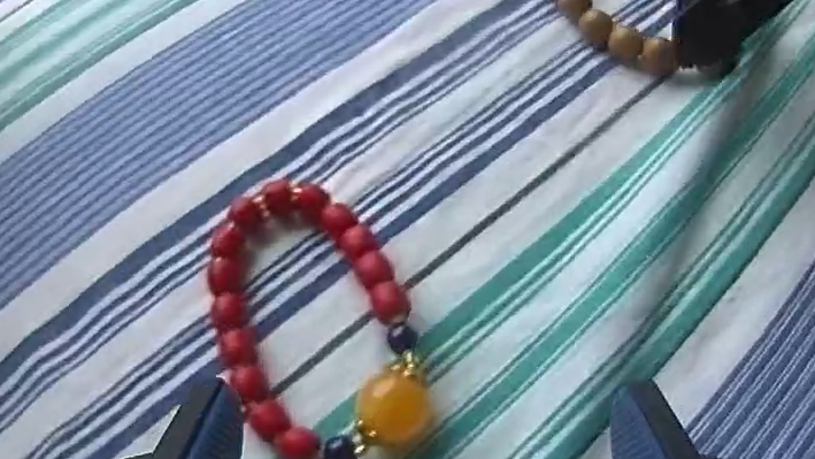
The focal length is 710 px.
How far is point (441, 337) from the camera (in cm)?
17.5
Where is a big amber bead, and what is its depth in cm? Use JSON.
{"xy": [392, 405], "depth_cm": 15.4}
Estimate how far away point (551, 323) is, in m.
0.17
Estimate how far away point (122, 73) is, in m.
0.23
